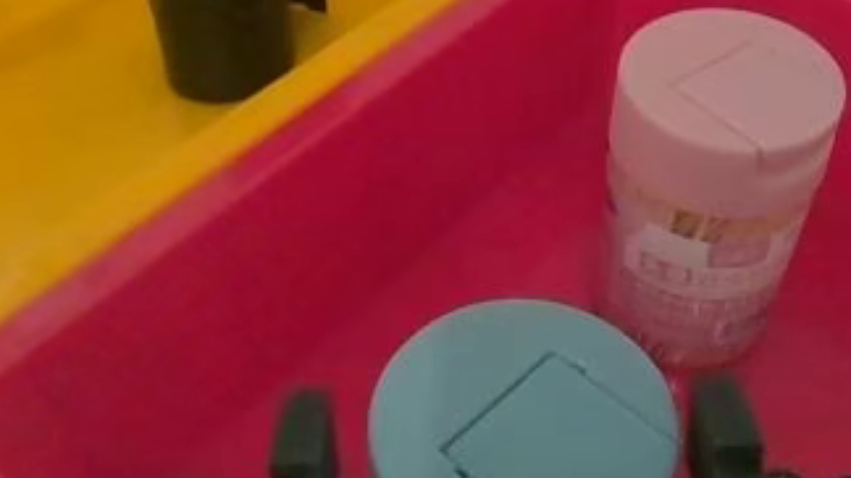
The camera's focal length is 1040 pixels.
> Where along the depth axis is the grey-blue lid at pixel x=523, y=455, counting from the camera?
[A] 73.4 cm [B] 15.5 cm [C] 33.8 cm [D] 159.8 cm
[B]
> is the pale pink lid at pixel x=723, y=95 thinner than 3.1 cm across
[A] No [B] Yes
[A]
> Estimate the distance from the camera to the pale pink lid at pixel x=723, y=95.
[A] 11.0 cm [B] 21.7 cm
[B]
